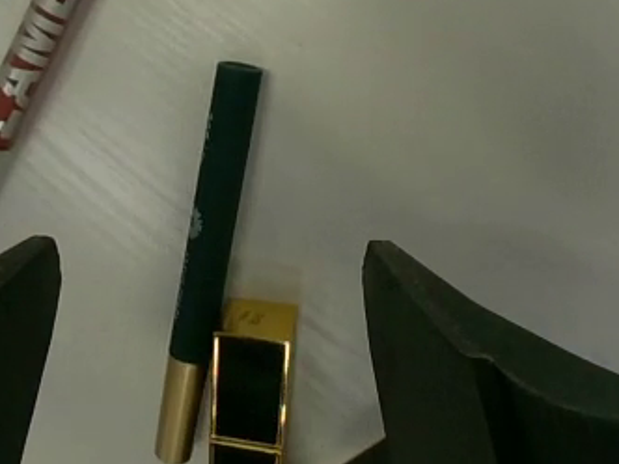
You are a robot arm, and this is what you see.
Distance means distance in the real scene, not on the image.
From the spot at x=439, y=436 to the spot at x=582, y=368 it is 0.020 m.
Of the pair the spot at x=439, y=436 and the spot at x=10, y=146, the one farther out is the spot at x=10, y=146.
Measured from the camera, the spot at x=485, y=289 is 0.222 m away.
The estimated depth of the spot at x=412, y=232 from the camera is 0.217 m.
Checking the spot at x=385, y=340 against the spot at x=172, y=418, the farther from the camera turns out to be the spot at x=172, y=418.
